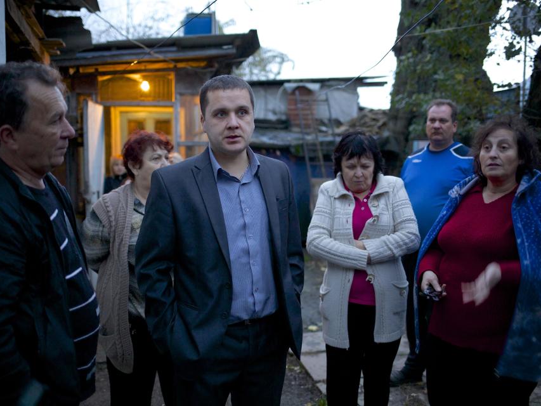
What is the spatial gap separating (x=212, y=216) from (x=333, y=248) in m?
1.06

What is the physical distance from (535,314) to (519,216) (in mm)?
508

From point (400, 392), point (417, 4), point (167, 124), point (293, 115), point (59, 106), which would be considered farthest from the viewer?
point (293, 115)

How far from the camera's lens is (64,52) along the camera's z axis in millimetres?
6333

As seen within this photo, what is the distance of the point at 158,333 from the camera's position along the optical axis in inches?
79.0

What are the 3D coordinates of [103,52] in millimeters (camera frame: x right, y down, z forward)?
(-2683, -2413, 7037)

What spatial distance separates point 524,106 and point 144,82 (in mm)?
6026

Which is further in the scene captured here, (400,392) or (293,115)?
(293,115)

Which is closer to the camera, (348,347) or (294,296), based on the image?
(294,296)

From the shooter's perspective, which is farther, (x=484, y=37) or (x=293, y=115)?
(x=293, y=115)

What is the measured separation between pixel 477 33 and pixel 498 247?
3492mm

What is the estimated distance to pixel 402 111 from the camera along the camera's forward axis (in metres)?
9.68

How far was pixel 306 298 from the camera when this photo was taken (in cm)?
696

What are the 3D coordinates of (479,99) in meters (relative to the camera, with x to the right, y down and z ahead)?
(2.53, -1.25, 5.40)

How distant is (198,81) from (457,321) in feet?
21.6

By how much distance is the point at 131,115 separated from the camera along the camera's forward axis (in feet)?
31.7

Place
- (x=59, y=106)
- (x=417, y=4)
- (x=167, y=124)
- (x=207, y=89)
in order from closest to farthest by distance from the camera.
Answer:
(x=59, y=106) < (x=207, y=89) < (x=417, y=4) < (x=167, y=124)

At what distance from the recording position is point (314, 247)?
2.93 m

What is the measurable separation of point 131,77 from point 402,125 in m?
5.74

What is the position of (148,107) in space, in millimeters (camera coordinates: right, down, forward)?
(-2458, -1916, 8805)

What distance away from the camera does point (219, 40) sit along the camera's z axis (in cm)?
717

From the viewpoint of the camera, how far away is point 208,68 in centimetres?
778

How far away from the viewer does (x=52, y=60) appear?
669cm
